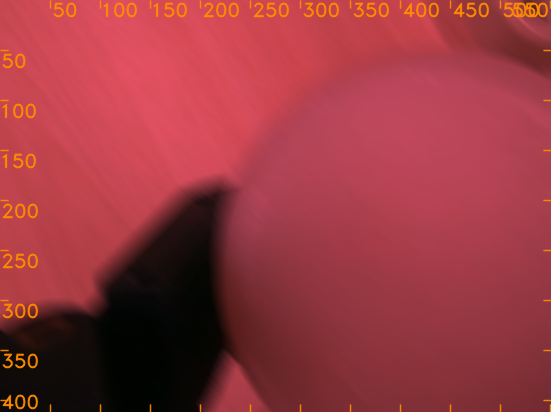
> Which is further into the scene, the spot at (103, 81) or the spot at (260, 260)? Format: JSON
{"value": "spot at (103, 81)"}
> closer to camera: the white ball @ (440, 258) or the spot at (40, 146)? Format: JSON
{"value": "white ball @ (440, 258)"}
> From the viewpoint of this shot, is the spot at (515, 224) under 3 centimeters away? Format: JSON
{"value": false}
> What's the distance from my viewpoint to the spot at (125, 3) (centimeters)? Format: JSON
{"value_cm": 19.5}
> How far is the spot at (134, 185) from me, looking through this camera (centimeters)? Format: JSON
{"value_cm": 19.8}
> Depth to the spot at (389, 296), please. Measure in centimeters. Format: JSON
{"value_cm": 7.2}
